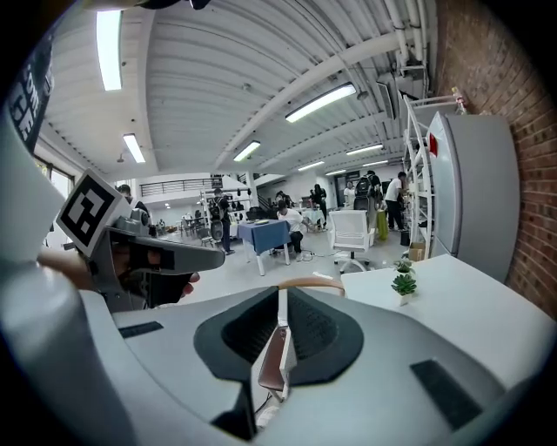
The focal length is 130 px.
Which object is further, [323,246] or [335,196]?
[335,196]

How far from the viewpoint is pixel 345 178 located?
5.38 meters

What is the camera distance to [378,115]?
210.4 centimetres

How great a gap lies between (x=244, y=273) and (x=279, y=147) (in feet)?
12.39

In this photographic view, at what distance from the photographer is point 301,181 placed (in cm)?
519.5

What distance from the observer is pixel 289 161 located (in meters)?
4.93

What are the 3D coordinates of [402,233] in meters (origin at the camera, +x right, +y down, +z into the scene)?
(2.418, 0.204, 2.068)

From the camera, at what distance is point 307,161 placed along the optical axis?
5073mm

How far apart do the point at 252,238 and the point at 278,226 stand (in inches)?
17.27

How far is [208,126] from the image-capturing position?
88.01 inches

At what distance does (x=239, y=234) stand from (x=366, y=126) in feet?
14.04

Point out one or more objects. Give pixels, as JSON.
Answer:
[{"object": "plant", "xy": [404, 285]}]

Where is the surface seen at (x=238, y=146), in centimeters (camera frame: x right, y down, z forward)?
(-120.6, -218.9, 340.3)

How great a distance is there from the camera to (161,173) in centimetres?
335.5

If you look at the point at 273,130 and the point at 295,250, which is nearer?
the point at 295,250

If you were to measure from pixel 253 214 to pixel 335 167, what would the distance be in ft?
13.41

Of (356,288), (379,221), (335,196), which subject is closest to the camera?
(356,288)

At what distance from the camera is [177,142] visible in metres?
2.38
